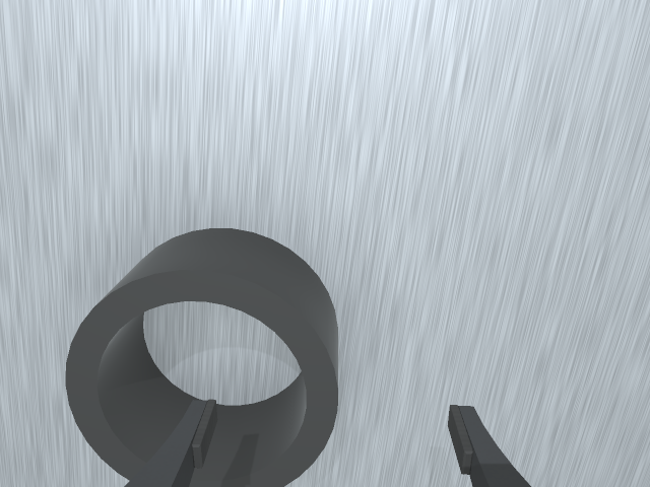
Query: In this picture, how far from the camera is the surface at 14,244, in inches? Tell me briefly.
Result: Somewhere near 8.9 inches.
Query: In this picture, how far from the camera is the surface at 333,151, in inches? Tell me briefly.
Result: Somewhere near 8.3 inches.
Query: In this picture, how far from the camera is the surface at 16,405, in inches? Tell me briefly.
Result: Somewhere near 9.9 inches.
